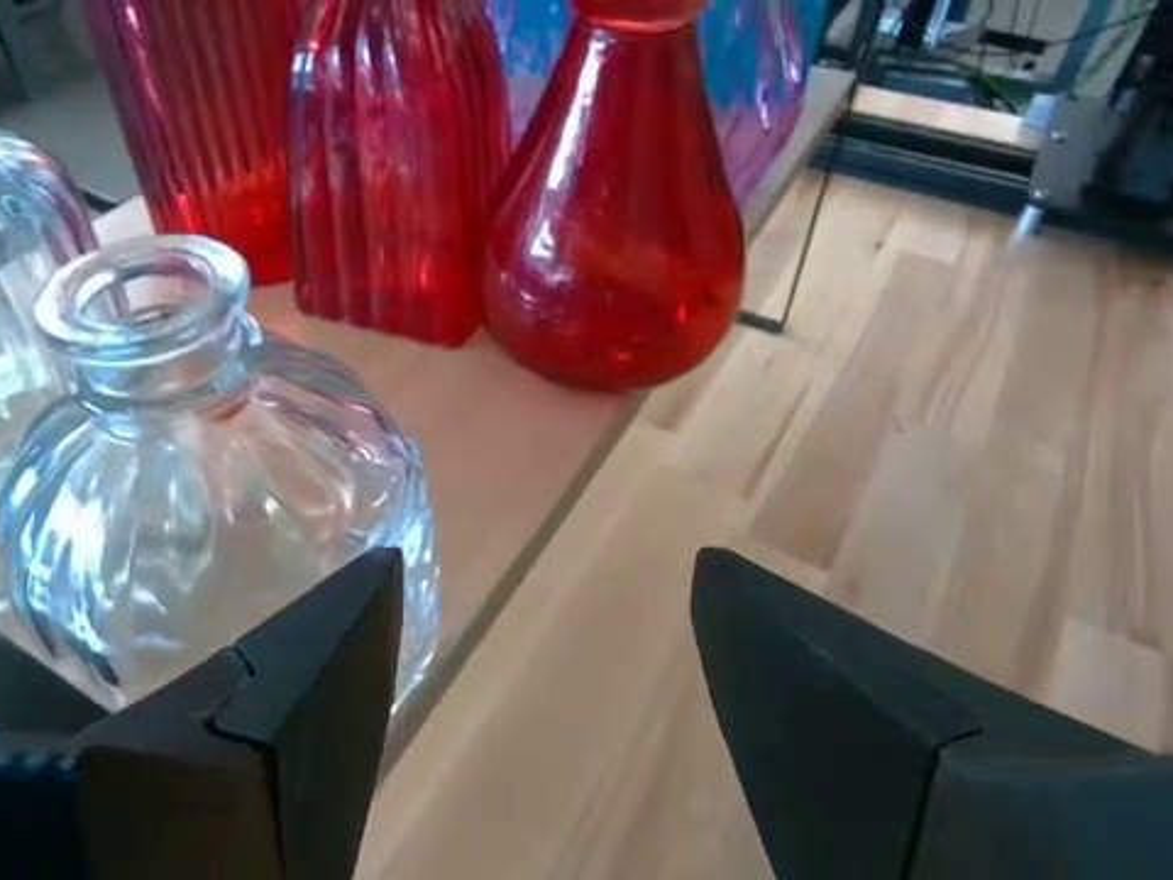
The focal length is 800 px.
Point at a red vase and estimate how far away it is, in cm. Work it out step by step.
Location: (614, 245)
Edge pixels: (497, 195), (729, 195)
Apparent size = 729 - 497 = 232 px
Real size: about 5.5 cm
Depth = focal length * real size / apparent size = 800 * 5.5 / 232 = 19.0 cm
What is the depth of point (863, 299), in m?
0.48
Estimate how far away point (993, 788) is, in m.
0.05
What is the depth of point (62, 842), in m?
0.04
